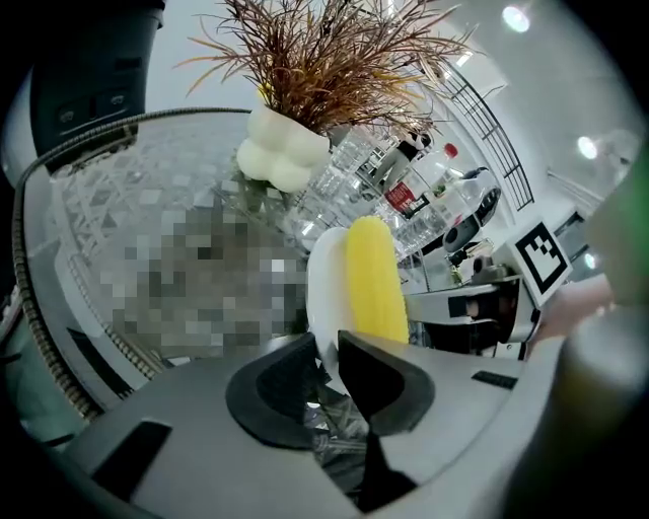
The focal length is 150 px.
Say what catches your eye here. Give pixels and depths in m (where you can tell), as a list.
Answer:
- white vase (280, 153): 0.135 m
- plate (328, 294)

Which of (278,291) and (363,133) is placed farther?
(363,133)

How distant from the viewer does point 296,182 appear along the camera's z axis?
17.4 centimetres

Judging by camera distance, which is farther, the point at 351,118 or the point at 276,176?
the point at 276,176

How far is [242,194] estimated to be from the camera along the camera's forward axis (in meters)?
0.157

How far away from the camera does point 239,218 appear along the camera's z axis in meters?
0.140

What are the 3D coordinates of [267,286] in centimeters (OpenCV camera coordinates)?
(-5.0, 2.4, 12.4)

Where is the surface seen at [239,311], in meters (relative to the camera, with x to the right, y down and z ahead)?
(-0.064, 0.039, 0.101)

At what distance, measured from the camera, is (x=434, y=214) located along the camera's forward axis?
0.239 metres

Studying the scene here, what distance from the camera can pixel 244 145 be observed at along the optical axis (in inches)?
5.19

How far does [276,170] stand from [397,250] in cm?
26.4

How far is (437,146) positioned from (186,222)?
17.62 inches

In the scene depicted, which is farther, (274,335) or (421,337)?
(421,337)

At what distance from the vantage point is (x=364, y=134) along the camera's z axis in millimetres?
257

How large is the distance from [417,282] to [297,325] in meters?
0.283

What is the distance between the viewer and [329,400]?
11.1cm

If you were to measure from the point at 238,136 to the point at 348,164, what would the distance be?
0.232 metres

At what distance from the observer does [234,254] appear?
12.0 centimetres
